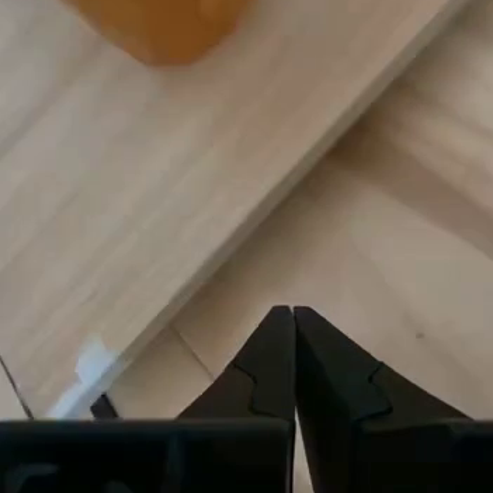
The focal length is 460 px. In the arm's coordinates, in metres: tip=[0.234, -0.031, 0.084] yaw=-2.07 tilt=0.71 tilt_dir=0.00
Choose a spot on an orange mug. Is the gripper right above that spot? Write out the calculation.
Orange mug: pixel (166, 24)
Going straight down, the gripper lands at: (369, 342)
Error right in the image ≈ -0.066 m
Error up in the image ≈ 0.131 m
Image right, in the arm's axes = (cos(yaw), sin(yaw)) = (cos(-2.07), sin(-2.07)) = (-0.479, -0.878)
Image up, in the arm's axes = (-sin(yaw), cos(yaw)) = (0.878, -0.479)
Move = error right × image right + error up × image up = -0.066 × (-0.479, -0.878) + 0.131 × (0.878, -0.479) = (0.147, -0.005) m
Goal = tip + move = (0.234, -0.031) + (0.147, -0.005) = (0.381, -0.036) m
Distance to move = √(0.147² + (-0.005)²) = 0.147 m
Lined up (within 0.02 m)? 0.147 ≥ 0.02, so no
